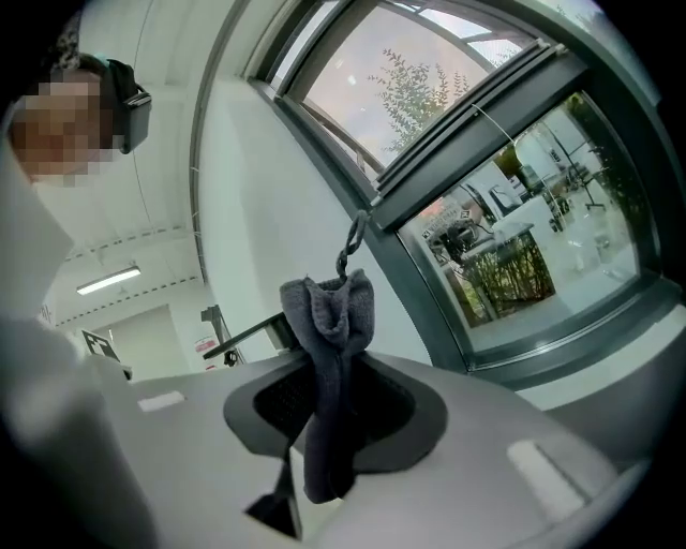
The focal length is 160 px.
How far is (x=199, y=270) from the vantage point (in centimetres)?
285.6

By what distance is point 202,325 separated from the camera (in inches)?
50.86

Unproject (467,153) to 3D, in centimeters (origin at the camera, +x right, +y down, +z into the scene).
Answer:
(27.4, -24.8, 24.4)

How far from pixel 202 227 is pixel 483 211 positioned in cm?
276.2

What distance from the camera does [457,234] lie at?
1.288 ft

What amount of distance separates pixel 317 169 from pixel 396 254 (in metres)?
0.33

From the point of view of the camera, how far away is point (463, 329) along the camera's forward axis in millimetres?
447

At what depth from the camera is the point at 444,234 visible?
415 mm

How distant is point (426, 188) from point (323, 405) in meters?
0.43

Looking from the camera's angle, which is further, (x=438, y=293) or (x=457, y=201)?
(x=438, y=293)

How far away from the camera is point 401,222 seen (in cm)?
43.9

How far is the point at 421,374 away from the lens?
6.5 centimetres

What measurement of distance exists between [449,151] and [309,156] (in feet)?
1.28

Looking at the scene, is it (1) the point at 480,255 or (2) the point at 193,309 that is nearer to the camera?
(1) the point at 480,255

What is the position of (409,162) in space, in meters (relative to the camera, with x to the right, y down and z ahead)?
(0.170, -0.259, 0.327)

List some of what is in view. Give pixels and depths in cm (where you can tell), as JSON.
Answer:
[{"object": "window", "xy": [513, 214]}, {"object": "cloth", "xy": [328, 321], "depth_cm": 9.3}]

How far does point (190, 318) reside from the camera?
2847 millimetres
